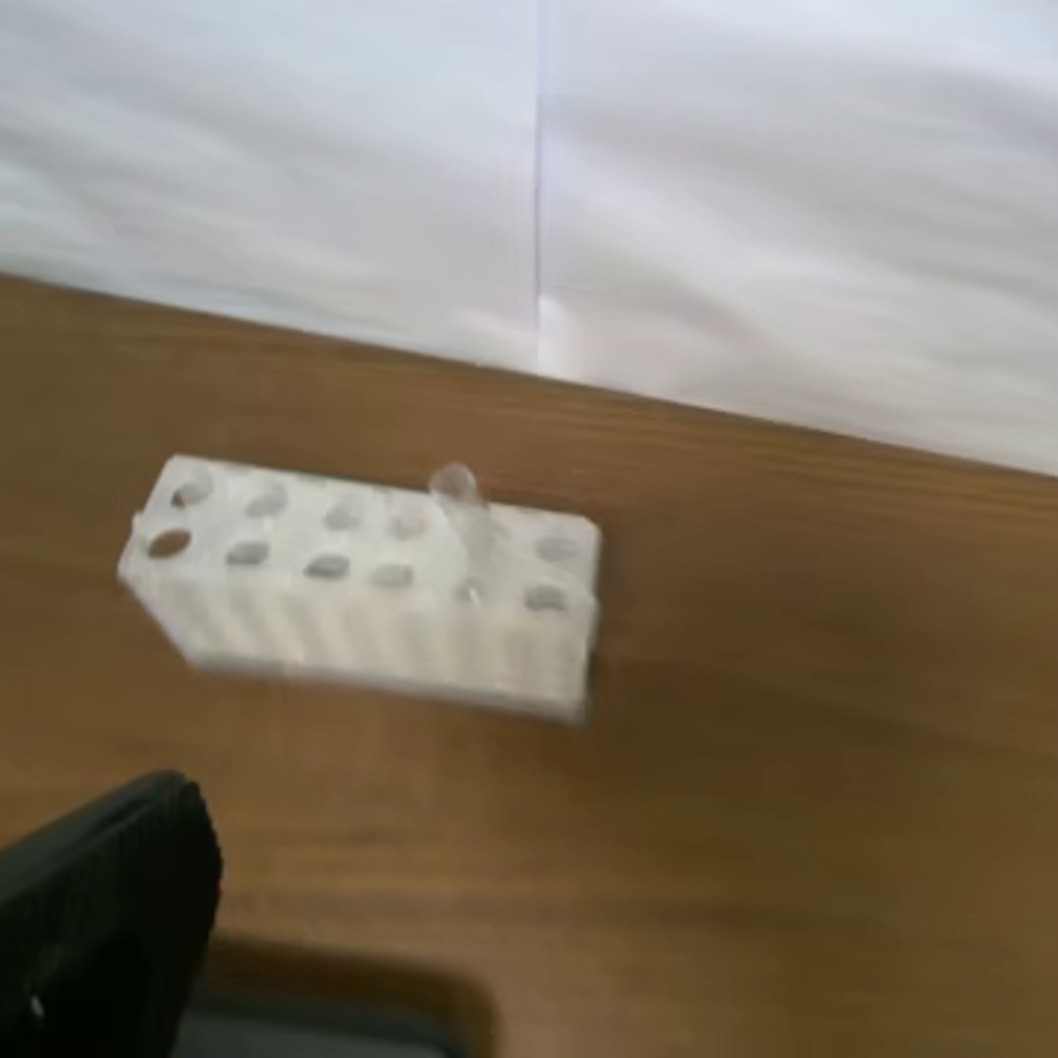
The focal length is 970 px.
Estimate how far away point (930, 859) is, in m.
0.431
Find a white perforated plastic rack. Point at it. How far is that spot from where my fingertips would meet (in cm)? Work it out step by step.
Where the fingertips would meet: pixel (677, 833), depth ≈ 9.9 cm
White perforated plastic rack: pixel (315, 577), depth ≈ 37.8 cm
Ahead = object depth − fingertip depth = 37.8 − 9.9 = 27.9 cm
Right of the fingertips ≈ -14.1 cm
Down from the fingertips ≈ -1.5 cm
Distance = √(ahead² + right² + down²) = √(27.9² + (-14.1)² + (-1.5)²) = 31.3 cm
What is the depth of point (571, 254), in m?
0.476
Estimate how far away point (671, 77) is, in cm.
39.1
